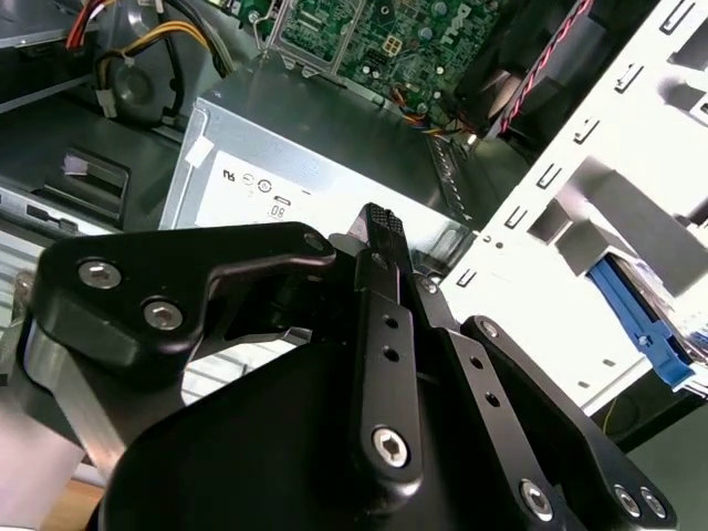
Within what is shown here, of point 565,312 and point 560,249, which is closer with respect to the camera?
point 560,249

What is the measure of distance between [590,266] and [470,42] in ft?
0.66

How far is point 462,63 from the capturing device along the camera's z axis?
30.0 cm

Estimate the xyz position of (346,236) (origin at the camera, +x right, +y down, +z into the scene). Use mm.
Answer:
(-2, -9, 142)

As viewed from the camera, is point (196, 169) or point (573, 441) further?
point (196, 169)

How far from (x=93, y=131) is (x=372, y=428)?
1.084ft

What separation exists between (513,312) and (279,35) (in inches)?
13.08

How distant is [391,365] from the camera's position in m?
0.08

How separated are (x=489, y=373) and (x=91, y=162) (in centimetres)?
20.5

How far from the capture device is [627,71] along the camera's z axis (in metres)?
0.16

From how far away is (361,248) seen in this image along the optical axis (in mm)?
137

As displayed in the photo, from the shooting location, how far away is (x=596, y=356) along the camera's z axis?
47.3cm

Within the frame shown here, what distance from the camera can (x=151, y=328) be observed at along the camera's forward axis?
0.224 feet

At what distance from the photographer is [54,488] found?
38.5 cm

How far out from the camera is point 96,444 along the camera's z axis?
0.219ft

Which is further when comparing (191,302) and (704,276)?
(704,276)

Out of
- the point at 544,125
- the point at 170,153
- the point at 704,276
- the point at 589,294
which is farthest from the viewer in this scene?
the point at 589,294

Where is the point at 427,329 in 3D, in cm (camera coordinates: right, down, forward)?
(1.8, 1.6, 10.8)

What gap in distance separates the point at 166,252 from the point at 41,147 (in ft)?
0.81

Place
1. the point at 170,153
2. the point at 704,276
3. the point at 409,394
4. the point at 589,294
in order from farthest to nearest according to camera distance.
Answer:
the point at 589,294, the point at 170,153, the point at 704,276, the point at 409,394

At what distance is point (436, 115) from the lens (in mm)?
319

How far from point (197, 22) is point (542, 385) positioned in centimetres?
29.6

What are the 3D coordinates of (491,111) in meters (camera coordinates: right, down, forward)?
(0.070, -0.077, 0.220)
